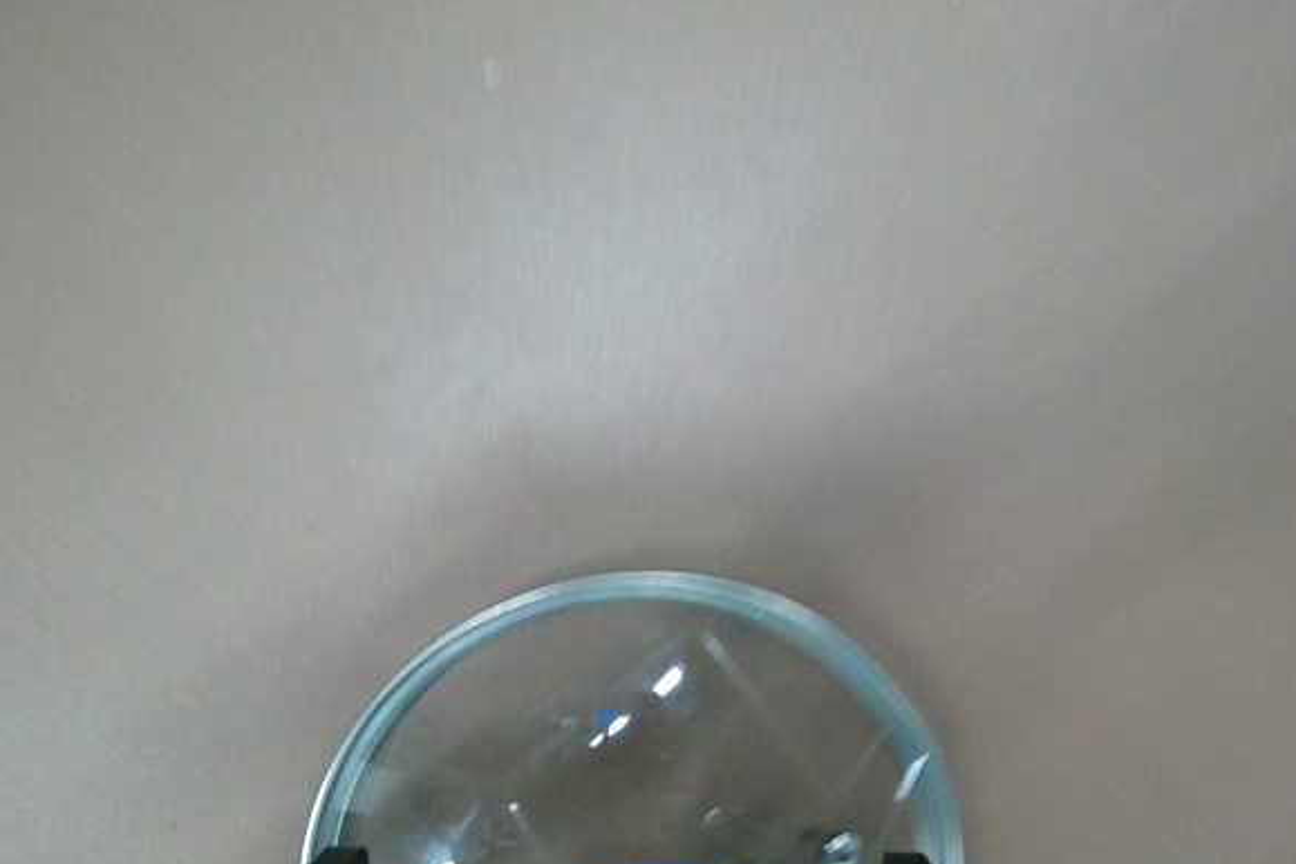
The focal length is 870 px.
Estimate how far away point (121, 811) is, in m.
0.21
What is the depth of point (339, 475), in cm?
21.3
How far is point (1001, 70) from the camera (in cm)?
21.9
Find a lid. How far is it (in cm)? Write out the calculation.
Location: (630, 721)
Endpoints: (312, 820), (956, 820)
Apparent size = 956 - 312 = 644 px
True size ≈ 16.6 cm
Distance = focal length * true size / apparent size = 870 * 16.6 / 644 = 22.4 cm
